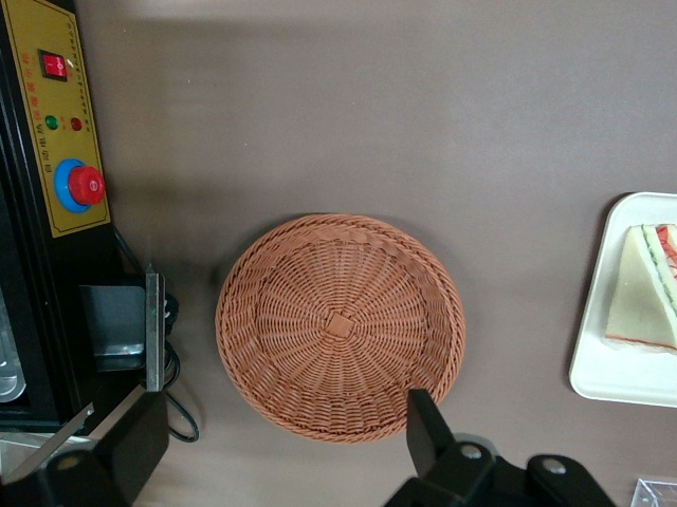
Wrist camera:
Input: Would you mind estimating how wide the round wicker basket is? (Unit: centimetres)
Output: Close to 28.8cm.
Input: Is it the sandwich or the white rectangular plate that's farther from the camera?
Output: That's the white rectangular plate.
